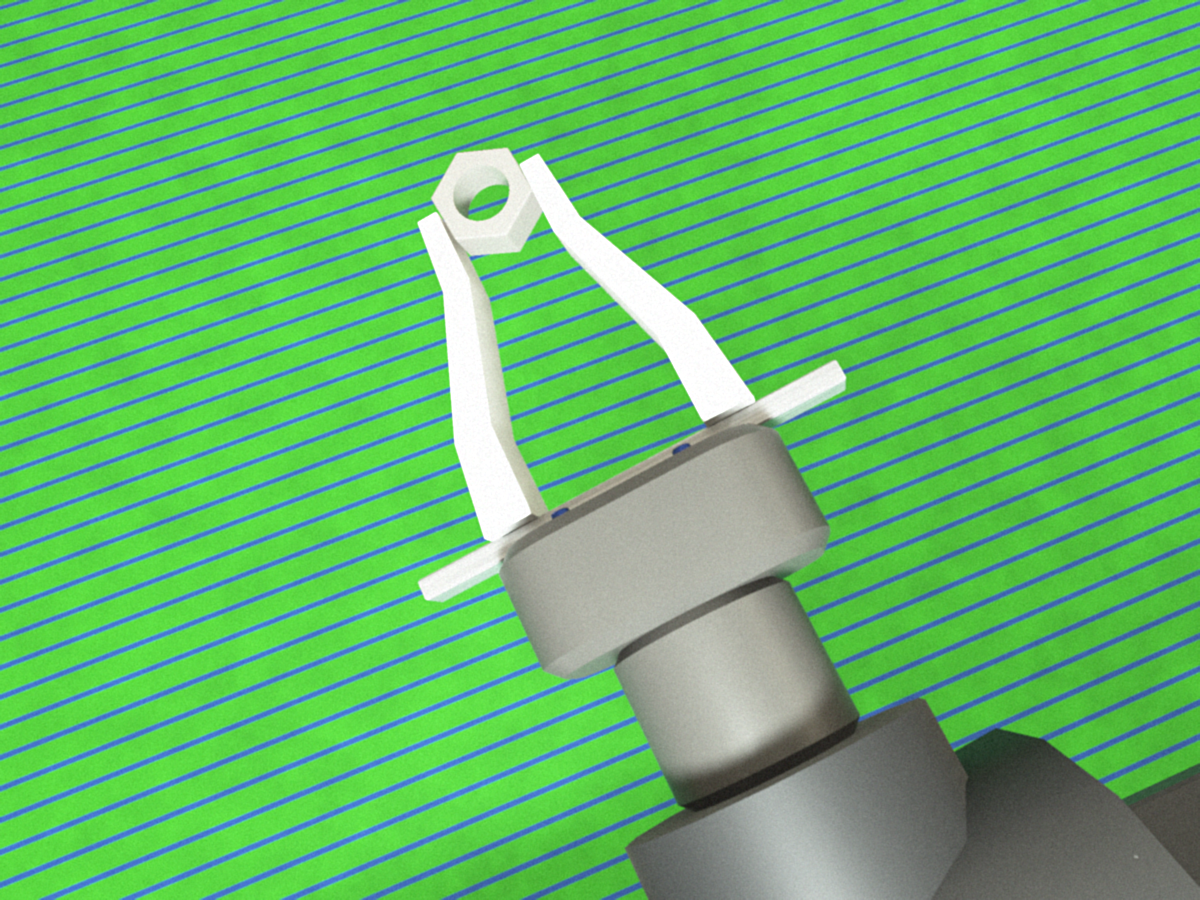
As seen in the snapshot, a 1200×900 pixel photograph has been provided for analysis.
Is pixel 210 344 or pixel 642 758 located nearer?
pixel 642 758

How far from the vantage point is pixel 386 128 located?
1.467 meters

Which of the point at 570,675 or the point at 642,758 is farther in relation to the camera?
the point at 642,758

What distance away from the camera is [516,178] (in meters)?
0.313

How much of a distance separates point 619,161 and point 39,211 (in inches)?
28.83

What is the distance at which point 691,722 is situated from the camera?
262mm

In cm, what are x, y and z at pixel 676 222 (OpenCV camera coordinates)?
(9.7, -28.7, 142.8)

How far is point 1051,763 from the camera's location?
0.254m

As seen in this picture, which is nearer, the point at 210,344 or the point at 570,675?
the point at 570,675

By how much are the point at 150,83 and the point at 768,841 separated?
59.24 inches

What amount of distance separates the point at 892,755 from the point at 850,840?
0.021m

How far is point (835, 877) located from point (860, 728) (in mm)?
51

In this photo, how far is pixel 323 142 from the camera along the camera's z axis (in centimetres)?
145.9

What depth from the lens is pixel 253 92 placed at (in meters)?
1.482

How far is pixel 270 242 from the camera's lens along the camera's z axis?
1408 mm

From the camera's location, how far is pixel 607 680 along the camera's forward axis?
1234 mm

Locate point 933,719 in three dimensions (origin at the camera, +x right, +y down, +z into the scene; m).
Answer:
(0.078, 0.063, 0.263)
